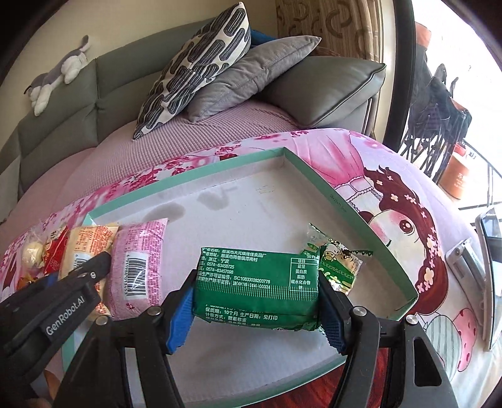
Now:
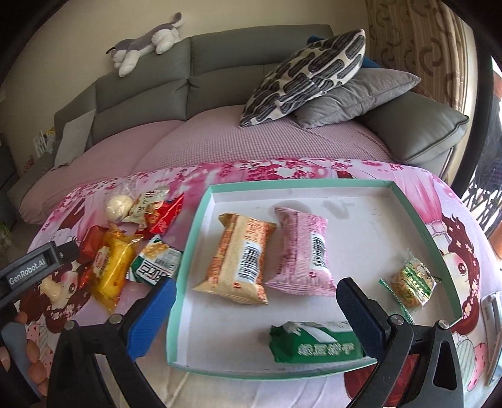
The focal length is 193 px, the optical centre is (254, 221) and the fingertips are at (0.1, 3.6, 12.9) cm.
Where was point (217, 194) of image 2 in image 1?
[97, 218]
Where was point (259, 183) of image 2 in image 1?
[130, 195]
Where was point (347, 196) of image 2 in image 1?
[230, 180]
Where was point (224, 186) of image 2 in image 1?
[101, 209]
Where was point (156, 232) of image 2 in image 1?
[50, 272]
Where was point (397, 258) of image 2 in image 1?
[297, 239]
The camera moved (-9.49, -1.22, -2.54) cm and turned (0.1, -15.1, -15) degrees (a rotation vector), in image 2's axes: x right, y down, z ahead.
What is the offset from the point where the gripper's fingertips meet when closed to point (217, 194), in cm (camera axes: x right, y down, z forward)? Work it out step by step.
In image 1: (97, 218)
Lens distortion: too large to triangulate
Estimated depth ≈ 27.5 cm
Right of the camera ≈ -5.4 cm
Down from the camera ≈ -4.0 cm
From the fingertips = (right, down, depth) − fingertips = (-5.4, -4.0, 27.5) − (0.1, 3.6, 12.9) = (-5.5, -7.6, 14.6) cm
Between the fingers? no
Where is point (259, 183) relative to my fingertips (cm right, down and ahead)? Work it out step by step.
In image 1: (130, 195)
Lens distortion: too large to triangulate
Estimated depth ≈ 26.5 cm
Right of the camera = (x − centre x) × depth ÷ focal length = (259 − 254) × 26.5 ÷ 193 = 0.7 cm
Down from the camera = (y − centre y) × depth ÷ focal length = (183 − 221) × 26.5 ÷ 193 = -5.2 cm
From the fingertips = (right, down, depth) − fingertips = (0.7, -5.2, 26.5) − (0.1, 3.6, 12.9) = (0.6, -8.8, 13.6) cm
Between the fingers? no
